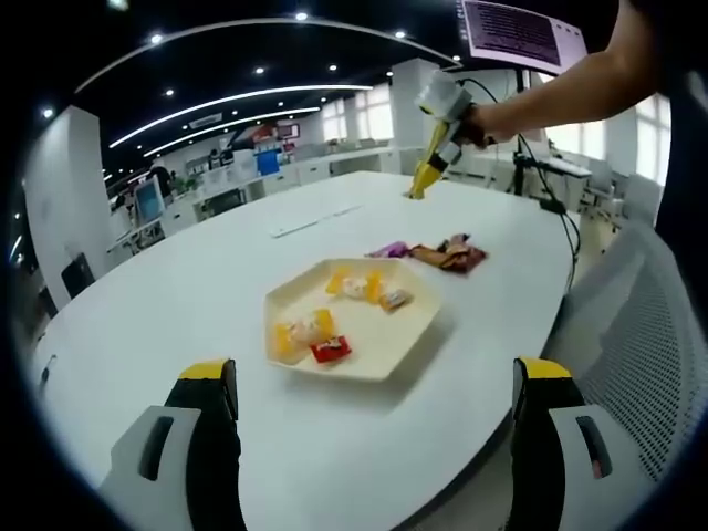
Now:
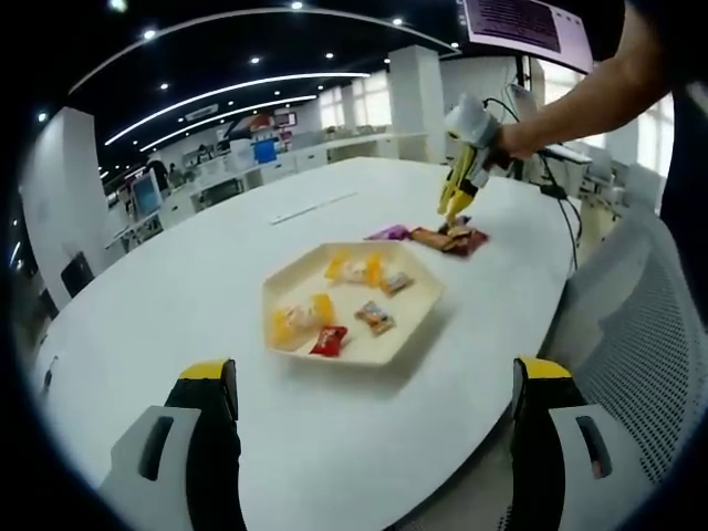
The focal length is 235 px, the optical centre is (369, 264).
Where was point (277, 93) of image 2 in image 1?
[280, 104]
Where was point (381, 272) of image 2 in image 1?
[380, 289]
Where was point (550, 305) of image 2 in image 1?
[547, 321]
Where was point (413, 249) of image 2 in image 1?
[412, 266]
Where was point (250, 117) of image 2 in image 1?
[253, 128]
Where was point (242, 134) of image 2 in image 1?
[245, 144]
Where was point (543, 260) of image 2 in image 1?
[541, 276]
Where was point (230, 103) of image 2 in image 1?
[234, 112]
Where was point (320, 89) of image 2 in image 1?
[323, 101]
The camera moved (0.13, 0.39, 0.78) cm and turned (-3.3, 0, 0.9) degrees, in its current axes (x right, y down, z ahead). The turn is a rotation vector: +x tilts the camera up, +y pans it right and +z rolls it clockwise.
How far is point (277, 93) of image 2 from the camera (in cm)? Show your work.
Match in image 1: (280, 104)
Lens distortion: too large to triangulate
Depth ≈ 479.9 cm
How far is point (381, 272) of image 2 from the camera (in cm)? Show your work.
Match in image 1: (380, 289)
Lens distortion: small
Corrected for the turn = (380, 289) rotated by (3.3, 0, -0.9) degrees = (380, 275)
Shift in y = 275 - 272 = 3 px, too small to triangulate
Depth ≈ 31.7 cm
